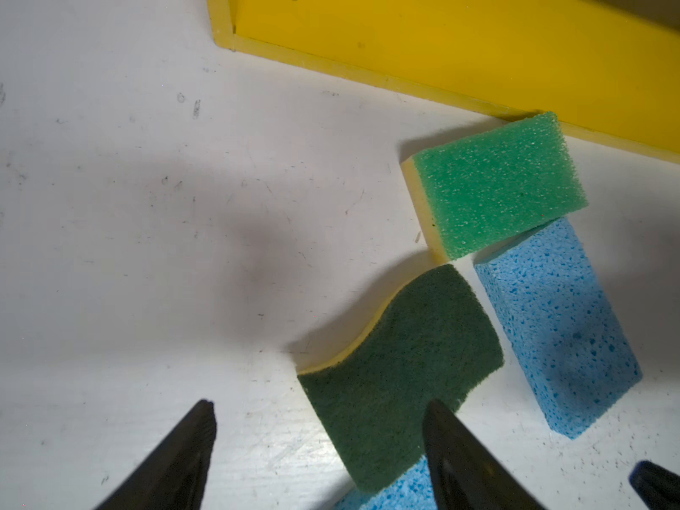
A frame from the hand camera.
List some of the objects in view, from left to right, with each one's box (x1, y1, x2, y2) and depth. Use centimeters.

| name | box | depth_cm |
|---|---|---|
| dark green sponge | [299, 264, 503, 493] | 16.2 |
| light green sponge | [402, 113, 587, 263] | 18.0 |
| blue sponge | [476, 218, 642, 439] | 19.0 |

